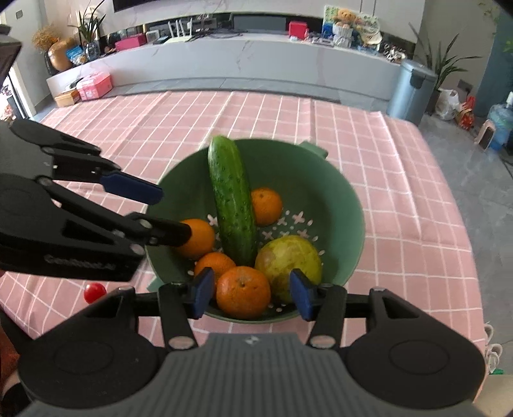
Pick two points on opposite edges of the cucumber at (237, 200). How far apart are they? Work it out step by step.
Physical span ≈ 3.6 cm
Edge pixels: (215, 204), (251, 198)
Apparent span = √((251 - 215)² + (204 - 198)²) = 36 px
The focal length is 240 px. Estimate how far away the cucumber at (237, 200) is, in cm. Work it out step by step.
Distance = focal length · physical span / apparent span = 240 · 3.6 / 36 = 24.0 cm
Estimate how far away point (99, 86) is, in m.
1.472
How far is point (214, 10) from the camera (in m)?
1.297
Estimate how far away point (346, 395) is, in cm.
3.4
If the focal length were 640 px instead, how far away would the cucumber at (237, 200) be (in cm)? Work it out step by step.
Distance = focal length · physical span / apparent span = 640 · 3.6 / 36 = 64.0 cm
